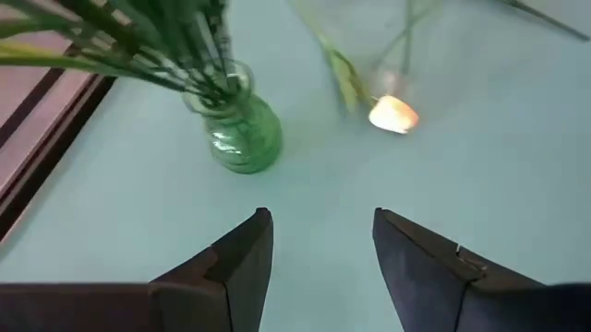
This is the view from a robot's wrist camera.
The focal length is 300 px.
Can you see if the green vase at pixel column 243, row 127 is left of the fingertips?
yes
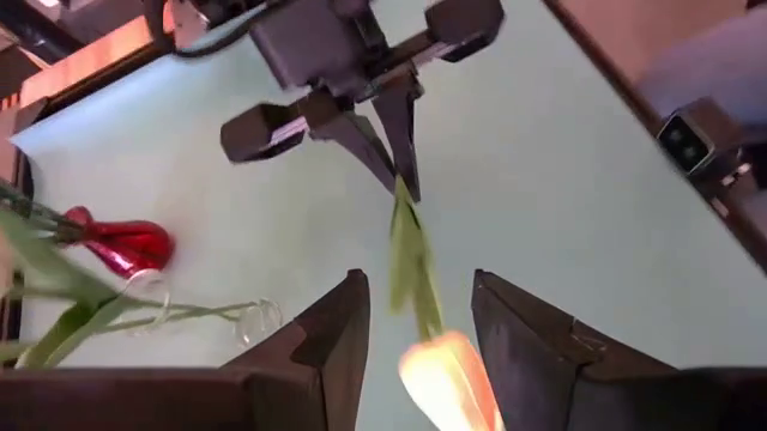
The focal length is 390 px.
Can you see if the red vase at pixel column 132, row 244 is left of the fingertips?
yes
